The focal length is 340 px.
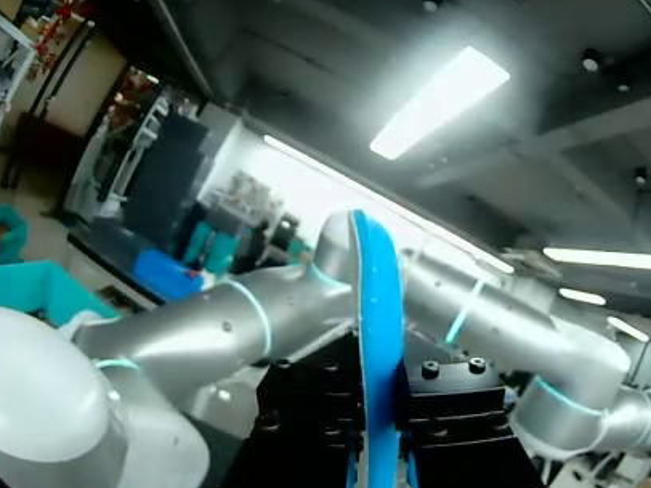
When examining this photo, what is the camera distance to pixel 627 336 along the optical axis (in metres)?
3.994

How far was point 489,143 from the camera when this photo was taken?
2827mm

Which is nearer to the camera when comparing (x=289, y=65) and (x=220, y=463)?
(x=220, y=463)

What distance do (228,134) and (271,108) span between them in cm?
72.6

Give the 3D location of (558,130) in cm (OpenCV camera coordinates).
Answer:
(168.6, -80.7, 194.5)

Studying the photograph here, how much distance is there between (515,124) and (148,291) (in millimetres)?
2936

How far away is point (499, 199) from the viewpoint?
3.800 m

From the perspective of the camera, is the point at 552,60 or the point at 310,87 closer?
the point at 552,60

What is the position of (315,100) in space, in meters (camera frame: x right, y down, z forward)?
(-0.169, -1.783, 3.989)

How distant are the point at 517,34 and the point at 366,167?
115.97 inches

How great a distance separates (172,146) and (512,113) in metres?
2.608

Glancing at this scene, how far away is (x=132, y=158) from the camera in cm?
366.5

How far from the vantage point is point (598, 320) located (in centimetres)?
431.8

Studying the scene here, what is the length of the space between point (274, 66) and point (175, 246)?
2.776 meters

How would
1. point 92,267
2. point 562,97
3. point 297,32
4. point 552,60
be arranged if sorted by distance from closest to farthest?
point 92,267, point 552,60, point 562,97, point 297,32

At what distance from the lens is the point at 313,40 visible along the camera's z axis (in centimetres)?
287.0

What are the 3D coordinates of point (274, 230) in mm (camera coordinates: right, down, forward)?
(-656, -169, 4371)

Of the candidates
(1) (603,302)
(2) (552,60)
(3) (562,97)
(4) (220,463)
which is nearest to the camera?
(4) (220,463)

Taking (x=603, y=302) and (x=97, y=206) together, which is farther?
(x=603, y=302)

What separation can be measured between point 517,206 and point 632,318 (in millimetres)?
3327

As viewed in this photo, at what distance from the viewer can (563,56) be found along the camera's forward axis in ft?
5.109

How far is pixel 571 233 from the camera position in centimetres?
348.5

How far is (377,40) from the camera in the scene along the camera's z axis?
244.3 centimetres
